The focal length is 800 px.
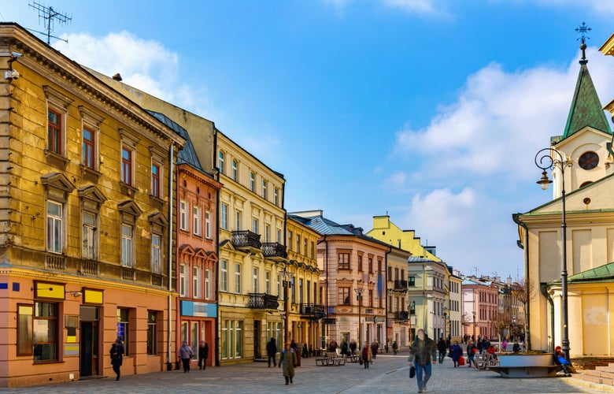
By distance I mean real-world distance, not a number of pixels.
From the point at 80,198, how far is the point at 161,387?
7.15m

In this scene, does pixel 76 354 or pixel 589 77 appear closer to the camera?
pixel 76 354

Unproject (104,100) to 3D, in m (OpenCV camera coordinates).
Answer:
(-7.36, -3.50, 29.03)

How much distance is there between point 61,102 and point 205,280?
668 inches

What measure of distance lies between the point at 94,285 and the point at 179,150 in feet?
35.9

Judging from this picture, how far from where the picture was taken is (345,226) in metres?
75.8

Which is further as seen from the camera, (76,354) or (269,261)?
(269,261)

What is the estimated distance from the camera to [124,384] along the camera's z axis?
2555 cm

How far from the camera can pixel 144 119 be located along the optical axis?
32688 mm

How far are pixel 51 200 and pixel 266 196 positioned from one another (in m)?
27.9

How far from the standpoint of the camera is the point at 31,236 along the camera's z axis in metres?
23.6

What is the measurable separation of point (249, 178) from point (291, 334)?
1435 cm

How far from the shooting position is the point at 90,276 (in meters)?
27.5

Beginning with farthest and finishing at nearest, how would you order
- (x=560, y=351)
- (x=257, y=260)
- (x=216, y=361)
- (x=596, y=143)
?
(x=596, y=143) → (x=257, y=260) → (x=216, y=361) → (x=560, y=351)

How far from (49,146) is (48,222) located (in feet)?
7.92

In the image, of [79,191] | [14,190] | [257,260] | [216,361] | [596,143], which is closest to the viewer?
[14,190]

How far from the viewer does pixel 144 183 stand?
33.2 metres

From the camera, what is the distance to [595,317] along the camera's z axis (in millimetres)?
34625

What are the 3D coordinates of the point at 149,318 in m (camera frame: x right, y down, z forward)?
(-6.65, 5.15, 33.88)

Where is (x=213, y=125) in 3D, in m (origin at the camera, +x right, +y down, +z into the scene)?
(-4.87, -3.72, 41.72)

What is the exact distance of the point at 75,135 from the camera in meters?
26.9

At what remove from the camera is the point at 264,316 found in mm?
50594

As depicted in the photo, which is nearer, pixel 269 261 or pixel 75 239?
pixel 75 239
